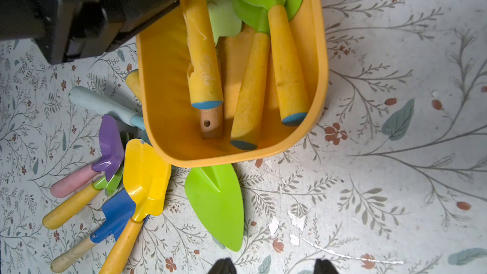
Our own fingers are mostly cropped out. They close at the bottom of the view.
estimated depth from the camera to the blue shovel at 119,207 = 30.3 centimeters
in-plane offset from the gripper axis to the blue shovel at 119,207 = left by 22.6 centimeters and down by 11.5 centimeters
